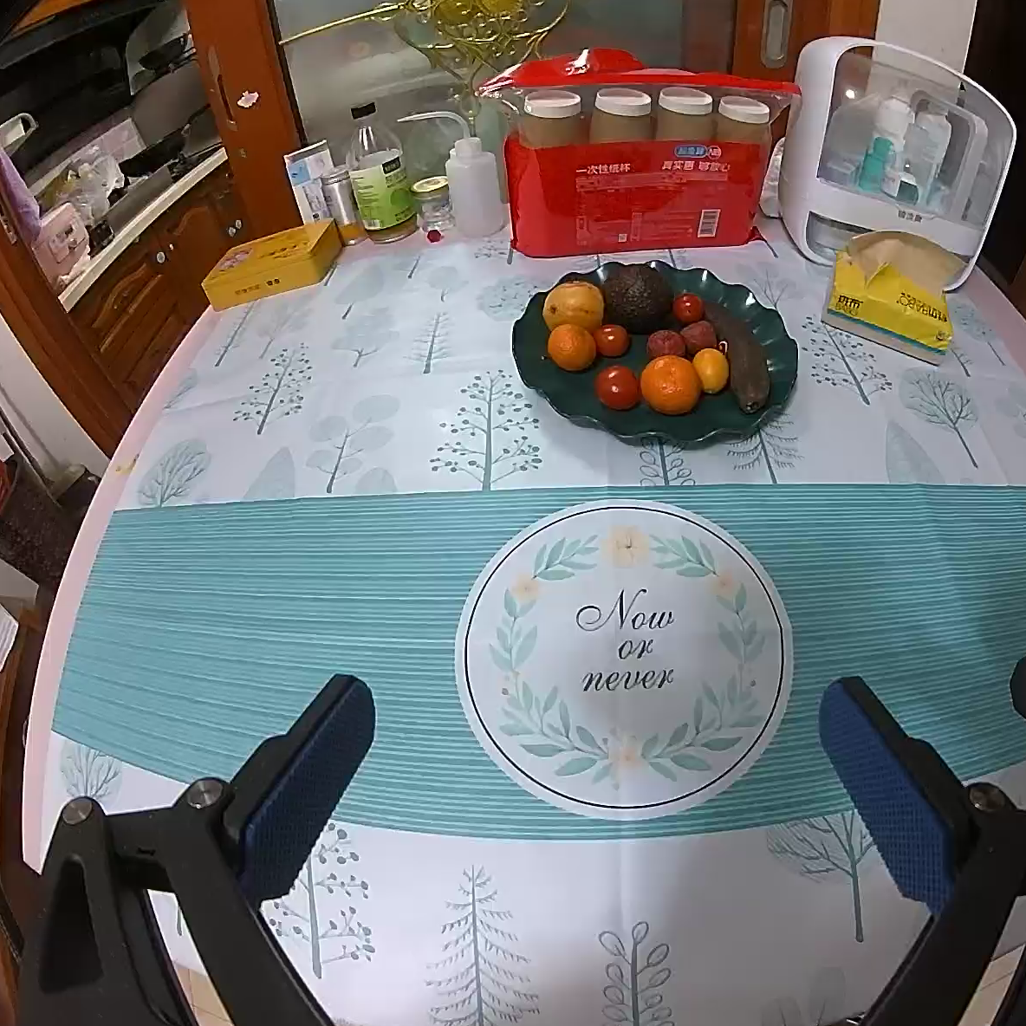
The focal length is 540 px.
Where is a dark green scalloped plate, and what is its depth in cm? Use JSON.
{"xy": [716, 418], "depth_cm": 39.6}
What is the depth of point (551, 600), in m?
0.330
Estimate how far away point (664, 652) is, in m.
0.311
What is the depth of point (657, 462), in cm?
38.6
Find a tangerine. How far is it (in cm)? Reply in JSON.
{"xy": [668, 379], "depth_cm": 38.3}
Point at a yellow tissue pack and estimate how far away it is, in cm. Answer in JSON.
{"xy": [885, 308], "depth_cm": 43.3}
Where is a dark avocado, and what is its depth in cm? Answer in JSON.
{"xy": [634, 292], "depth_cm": 41.3}
